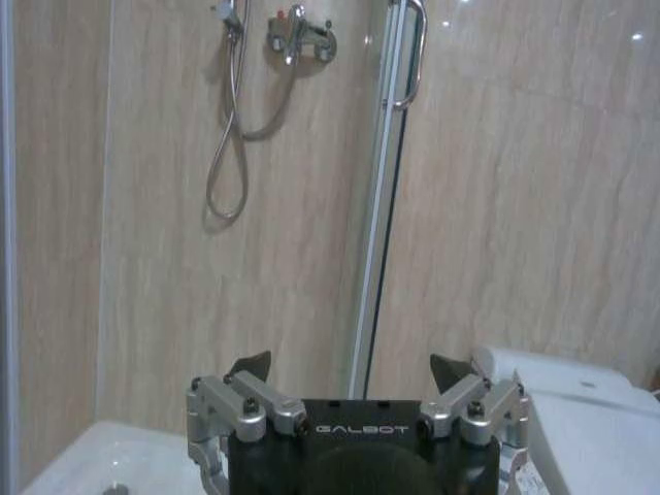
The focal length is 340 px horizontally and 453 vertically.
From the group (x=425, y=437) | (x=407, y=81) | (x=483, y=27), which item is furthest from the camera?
(x=483, y=27)

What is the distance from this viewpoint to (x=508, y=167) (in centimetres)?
113.1

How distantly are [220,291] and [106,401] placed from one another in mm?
501

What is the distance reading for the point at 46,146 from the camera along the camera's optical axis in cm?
88.1

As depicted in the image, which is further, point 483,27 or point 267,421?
point 483,27

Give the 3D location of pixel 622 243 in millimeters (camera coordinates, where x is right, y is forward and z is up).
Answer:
(982, 1161, 16)

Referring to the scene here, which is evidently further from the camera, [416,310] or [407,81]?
[416,310]

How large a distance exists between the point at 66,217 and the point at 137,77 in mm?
383

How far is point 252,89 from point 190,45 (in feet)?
0.707

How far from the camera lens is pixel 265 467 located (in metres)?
0.130

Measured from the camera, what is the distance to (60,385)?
1.003 metres

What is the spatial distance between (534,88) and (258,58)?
2.955 feet

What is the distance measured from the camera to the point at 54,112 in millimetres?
892

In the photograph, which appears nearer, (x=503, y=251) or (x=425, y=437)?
(x=425, y=437)

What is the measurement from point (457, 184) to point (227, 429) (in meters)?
1.095

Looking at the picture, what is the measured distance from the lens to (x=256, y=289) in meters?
1.144

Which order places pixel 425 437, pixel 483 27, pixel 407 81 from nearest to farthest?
pixel 425 437
pixel 407 81
pixel 483 27

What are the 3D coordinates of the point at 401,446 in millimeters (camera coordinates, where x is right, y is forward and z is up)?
(27, 137, -59)

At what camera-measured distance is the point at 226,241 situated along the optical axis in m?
1.127

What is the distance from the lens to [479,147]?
112.2 cm

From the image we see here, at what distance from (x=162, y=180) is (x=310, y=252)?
1.688 feet

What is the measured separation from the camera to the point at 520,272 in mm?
1162

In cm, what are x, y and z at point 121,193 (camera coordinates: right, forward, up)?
(-70.2, 110.3, 14.0)
